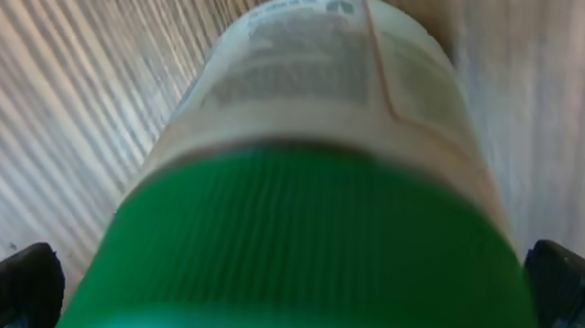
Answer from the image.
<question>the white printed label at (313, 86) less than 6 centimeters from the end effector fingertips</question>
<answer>yes</answer>
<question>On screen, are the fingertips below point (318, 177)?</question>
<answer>yes</answer>
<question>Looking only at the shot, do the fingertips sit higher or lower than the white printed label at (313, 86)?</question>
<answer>lower</answer>
